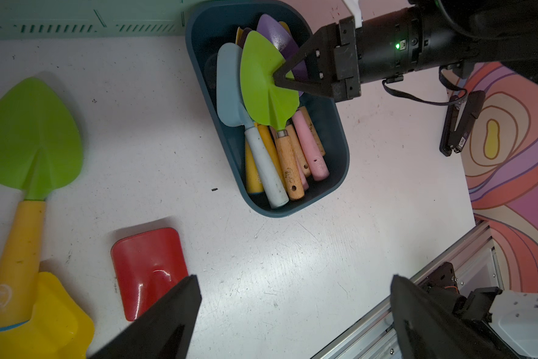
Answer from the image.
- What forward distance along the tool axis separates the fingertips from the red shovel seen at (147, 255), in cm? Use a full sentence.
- The approach depth from the fingertips to the red shovel seen at (147, 255) is about 10.4 cm.
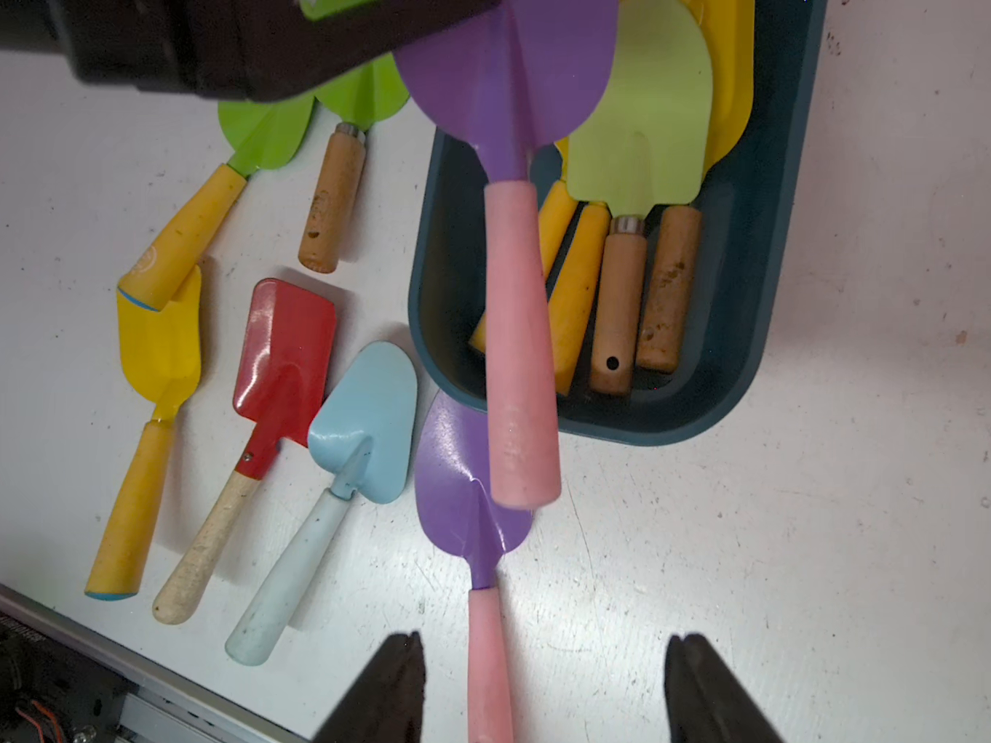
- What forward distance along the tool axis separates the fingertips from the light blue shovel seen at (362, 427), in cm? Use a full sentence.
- The approach depth from the fingertips to the light blue shovel seen at (362, 427) is about 19.7 cm.
